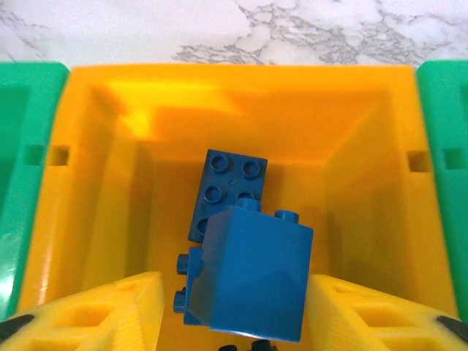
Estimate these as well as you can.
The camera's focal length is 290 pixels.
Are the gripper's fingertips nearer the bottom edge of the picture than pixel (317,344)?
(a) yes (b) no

(b)

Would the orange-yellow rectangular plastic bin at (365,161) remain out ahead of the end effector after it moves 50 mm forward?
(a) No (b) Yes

(a)

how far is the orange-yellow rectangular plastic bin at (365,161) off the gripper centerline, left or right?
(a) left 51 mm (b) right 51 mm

(b)

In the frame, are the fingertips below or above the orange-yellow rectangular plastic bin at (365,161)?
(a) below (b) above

(a)

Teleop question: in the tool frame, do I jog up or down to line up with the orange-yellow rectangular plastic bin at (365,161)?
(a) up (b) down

(a)

